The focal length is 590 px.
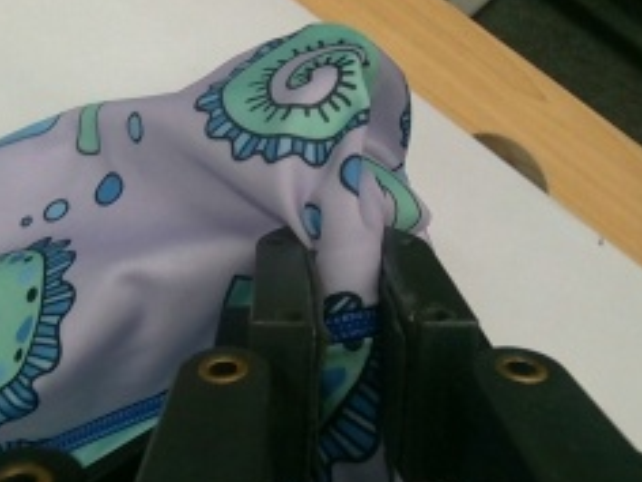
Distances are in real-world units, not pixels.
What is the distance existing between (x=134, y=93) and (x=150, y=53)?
0.071 feet

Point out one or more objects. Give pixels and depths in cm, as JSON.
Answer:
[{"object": "cloth", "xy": [53, 290], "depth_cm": 13.8}]

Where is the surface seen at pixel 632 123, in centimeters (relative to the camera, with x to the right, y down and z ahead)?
(72.2, -27.2, 140.9)

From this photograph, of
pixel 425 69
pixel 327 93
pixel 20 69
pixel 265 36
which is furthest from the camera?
pixel 425 69

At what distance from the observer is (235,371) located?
0.071 meters

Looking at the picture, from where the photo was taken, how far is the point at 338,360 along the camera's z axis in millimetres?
92

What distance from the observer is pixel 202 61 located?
231mm

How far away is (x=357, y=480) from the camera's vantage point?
90mm

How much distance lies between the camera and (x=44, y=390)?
0.412ft

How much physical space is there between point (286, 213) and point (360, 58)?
0.044 meters

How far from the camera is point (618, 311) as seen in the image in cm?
24.3

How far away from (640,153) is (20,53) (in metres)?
0.305

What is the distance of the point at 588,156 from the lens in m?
0.310

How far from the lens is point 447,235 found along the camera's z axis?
23.1 cm

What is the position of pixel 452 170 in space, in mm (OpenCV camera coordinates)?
(54, -29, 248)

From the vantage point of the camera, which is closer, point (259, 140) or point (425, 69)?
point (259, 140)

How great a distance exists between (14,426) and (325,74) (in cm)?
10.1

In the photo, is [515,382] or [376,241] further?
[376,241]
